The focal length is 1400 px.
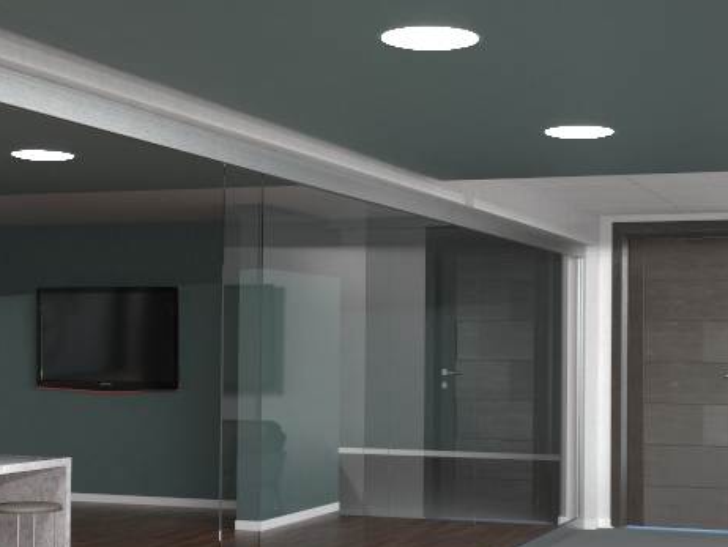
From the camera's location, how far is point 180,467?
1098 centimetres

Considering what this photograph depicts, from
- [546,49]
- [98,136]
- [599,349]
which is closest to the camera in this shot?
[546,49]

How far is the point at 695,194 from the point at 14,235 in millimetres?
5868

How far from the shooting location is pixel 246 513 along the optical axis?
499cm

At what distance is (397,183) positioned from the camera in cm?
615

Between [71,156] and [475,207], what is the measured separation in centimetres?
218

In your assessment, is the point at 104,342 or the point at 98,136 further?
the point at 104,342

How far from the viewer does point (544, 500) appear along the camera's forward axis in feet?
28.5

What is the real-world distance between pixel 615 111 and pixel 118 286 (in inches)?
287

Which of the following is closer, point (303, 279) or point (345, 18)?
point (345, 18)

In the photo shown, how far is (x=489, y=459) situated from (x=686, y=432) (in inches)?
96.3

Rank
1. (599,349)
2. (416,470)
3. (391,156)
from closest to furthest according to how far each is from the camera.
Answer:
(391,156), (416,470), (599,349)

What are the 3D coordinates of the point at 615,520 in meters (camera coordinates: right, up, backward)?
(1.76, -1.73, -9.63)

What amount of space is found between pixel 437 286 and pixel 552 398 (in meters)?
2.32

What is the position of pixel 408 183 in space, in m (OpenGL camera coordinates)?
(0.20, 0.40, -6.26)

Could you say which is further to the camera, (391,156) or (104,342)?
(104,342)

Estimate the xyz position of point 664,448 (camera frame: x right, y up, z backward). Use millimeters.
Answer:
(2089, -1217, -9591)

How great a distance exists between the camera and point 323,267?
5.61m

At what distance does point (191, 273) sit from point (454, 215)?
436cm

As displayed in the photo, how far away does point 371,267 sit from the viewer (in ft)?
19.9

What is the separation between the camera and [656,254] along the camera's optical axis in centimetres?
968

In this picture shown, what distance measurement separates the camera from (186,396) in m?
11.0

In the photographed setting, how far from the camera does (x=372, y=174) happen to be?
19.2 feet
